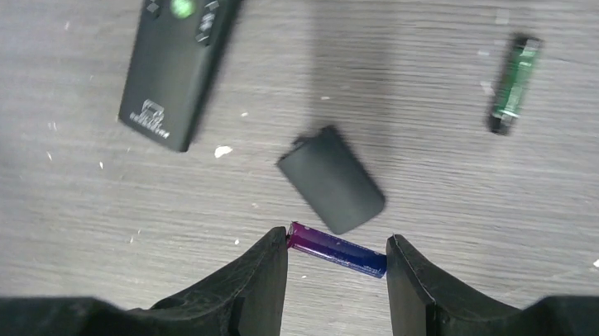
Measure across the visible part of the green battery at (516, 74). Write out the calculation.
Real span ≈ 4.3 cm
Opposite edges: (498, 133), (529, 36)
Span in the image = sqrt((529 - 498)^2 + (133 - 36)^2) = 102 px
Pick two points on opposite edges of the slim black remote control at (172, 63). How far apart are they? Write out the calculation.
Real span ≈ 3.8 cm
Opposite edges: (133, 53), (212, 75)
Span in the image = sqrt((212 - 133)^2 + (75 - 53)^2) = 82 px
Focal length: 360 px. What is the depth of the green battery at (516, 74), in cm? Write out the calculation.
Distance = focal length * real span / span in the image = 360 * 4.3 / 102 = 15.2 cm
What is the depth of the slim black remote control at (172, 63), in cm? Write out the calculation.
Distance = focal length * real span / span in the image = 360 * 3.8 / 82 = 16.7 cm
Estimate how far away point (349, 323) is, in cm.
25.4
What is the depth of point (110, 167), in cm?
21.9
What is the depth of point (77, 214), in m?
0.241
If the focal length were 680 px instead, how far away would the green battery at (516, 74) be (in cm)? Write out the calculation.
Distance = focal length * real span / span in the image = 680 * 4.3 / 102 = 28.7 cm
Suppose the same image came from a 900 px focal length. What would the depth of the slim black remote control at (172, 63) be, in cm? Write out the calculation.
Distance = focal length * real span / span in the image = 900 * 3.8 / 82 = 41.7 cm
